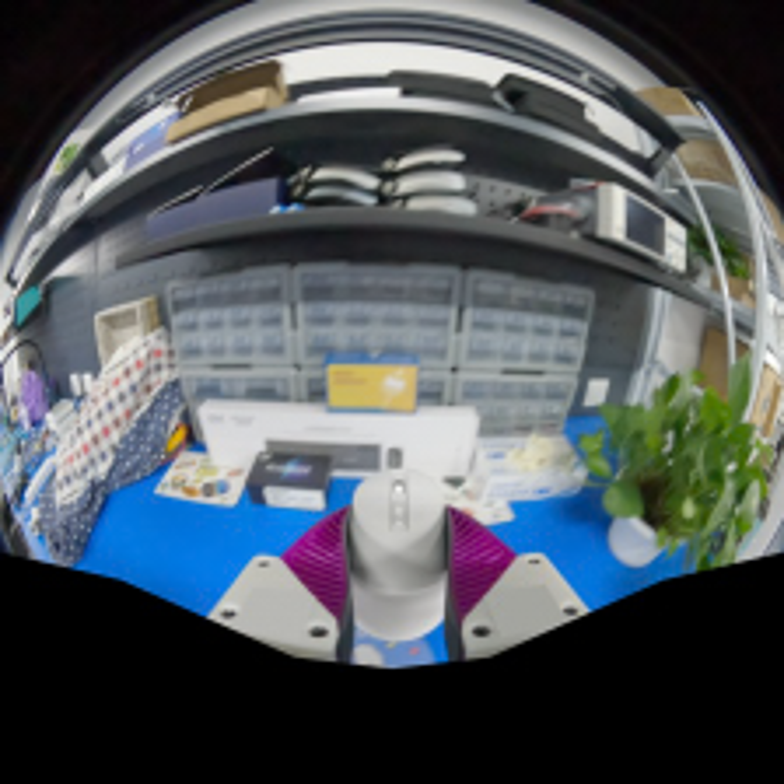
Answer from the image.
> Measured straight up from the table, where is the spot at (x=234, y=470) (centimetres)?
0.0 cm.
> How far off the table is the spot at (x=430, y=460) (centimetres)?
4.5 cm.
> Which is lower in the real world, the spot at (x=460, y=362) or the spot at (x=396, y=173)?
The spot at (x=460, y=362).
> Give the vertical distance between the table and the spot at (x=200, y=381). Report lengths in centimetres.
16.7 cm.
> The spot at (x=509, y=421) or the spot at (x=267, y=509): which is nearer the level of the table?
The spot at (x=267, y=509).
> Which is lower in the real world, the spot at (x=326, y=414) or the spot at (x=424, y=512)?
The spot at (x=326, y=414).
